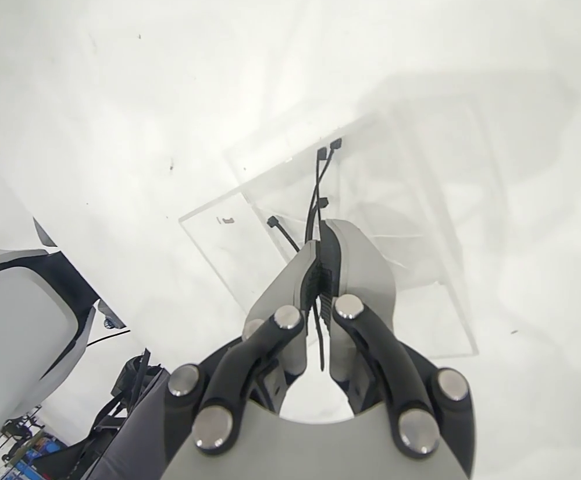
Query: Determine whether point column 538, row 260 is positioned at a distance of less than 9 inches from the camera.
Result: Yes
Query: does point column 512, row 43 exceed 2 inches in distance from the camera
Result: Yes
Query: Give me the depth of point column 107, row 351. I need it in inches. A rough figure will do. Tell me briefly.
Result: The camera sees point column 107, row 351 at a depth of 88 inches.
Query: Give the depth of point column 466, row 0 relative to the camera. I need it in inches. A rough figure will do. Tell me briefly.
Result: In this image, the depth of point column 466, row 0 is roughly 3 inches.
